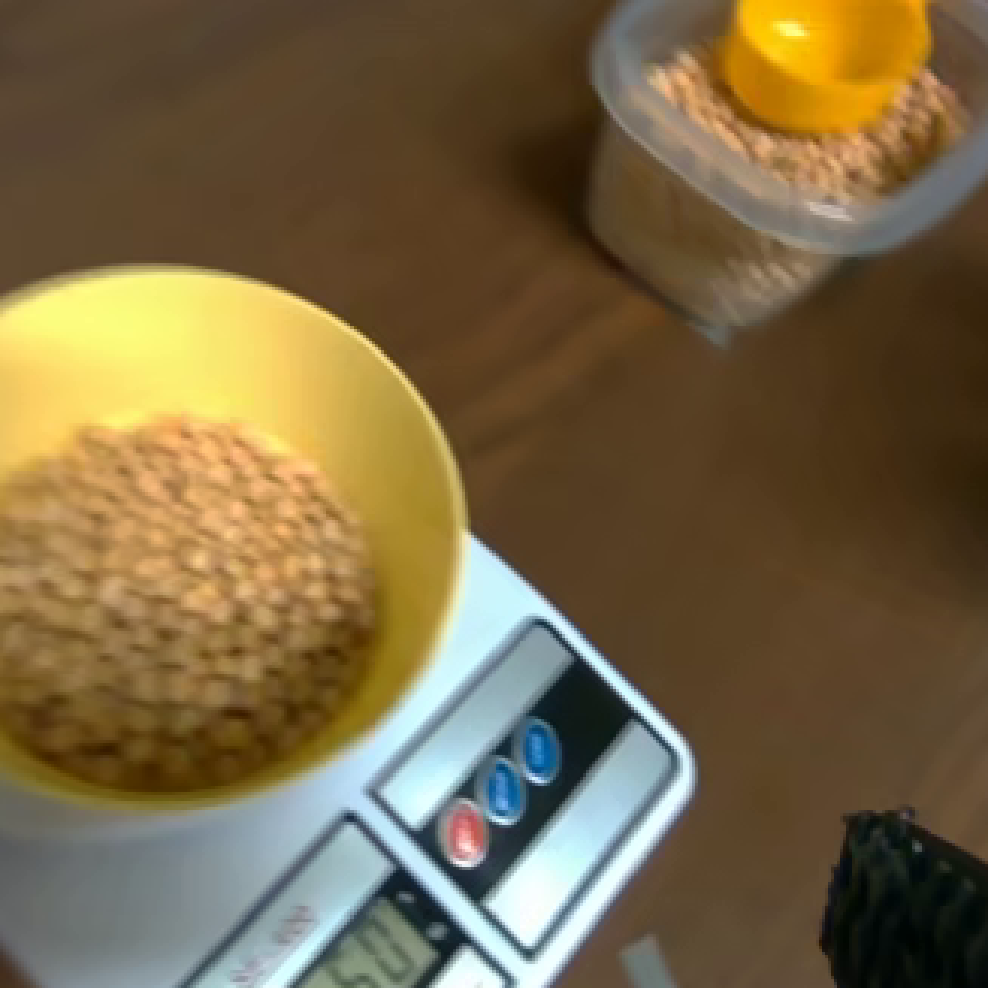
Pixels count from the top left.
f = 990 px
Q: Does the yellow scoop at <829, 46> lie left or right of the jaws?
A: Right, judging by the image.
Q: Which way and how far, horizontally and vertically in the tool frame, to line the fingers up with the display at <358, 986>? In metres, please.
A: Move 0.004 metres left and 0.113 metres down.
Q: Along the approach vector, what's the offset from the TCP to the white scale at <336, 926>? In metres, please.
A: The white scale at <336, 926> is 0.087 metres ahead.
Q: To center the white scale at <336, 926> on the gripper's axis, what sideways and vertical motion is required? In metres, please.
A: It's 0.009 metres left and 0.102 metres down.
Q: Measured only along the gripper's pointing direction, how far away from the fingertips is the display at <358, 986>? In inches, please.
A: 3.1 inches or so.
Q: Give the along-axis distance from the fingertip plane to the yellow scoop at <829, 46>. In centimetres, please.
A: 31.7 centimetres from the fingertips.
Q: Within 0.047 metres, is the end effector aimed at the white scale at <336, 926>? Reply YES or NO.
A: NO.
